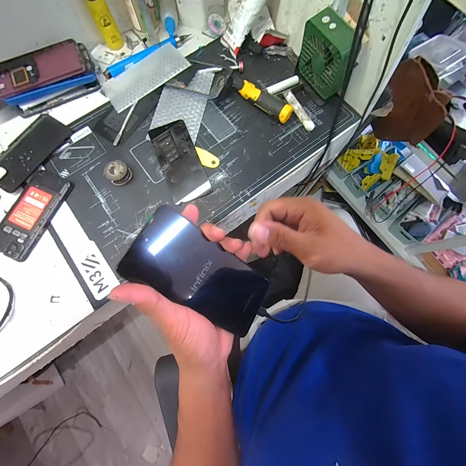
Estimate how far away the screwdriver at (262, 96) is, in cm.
42.0
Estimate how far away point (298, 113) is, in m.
0.413
